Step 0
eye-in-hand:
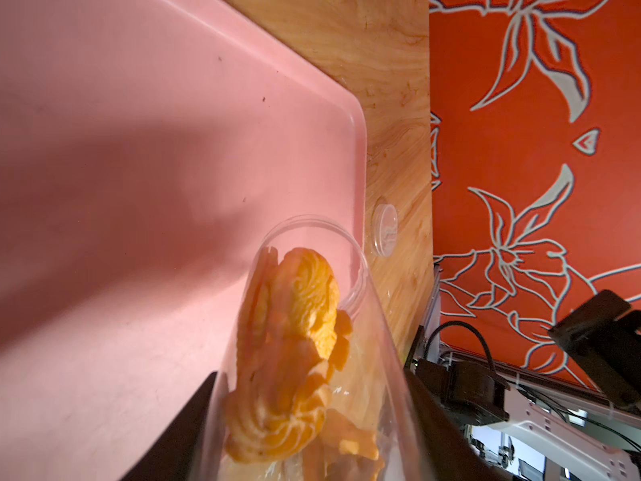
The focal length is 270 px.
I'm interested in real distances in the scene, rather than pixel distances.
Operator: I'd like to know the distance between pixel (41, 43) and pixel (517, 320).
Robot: Between pixel (41, 43) and pixel (517, 320), the distance is 0.925m.
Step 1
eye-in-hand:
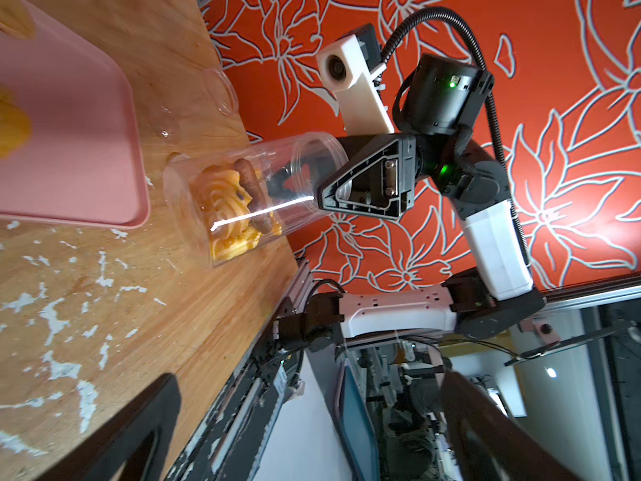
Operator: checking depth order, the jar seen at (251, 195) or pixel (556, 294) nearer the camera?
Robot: Between the jar seen at (251, 195) and pixel (556, 294), the one closer to the camera is the jar seen at (251, 195).
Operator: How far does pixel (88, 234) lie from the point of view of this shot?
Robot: The photo places pixel (88, 234) at a depth of 0.264m.
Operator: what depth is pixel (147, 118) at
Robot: The estimated depth of pixel (147, 118) from the camera is 0.382m.
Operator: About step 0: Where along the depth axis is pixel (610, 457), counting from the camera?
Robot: Relative to the camera, pixel (610, 457) sits at a depth of 0.466m.
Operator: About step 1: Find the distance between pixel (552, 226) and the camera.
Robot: Along the camera's viewing axis, pixel (552, 226) is 0.705m out.
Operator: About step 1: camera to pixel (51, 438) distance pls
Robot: Along the camera's viewing axis, pixel (51, 438) is 0.202m out.
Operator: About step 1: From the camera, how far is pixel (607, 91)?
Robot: The z-distance from the camera to pixel (607, 91) is 0.605m.
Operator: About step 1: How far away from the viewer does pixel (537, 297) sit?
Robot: The distance from the camera to pixel (537, 297) is 0.390m.
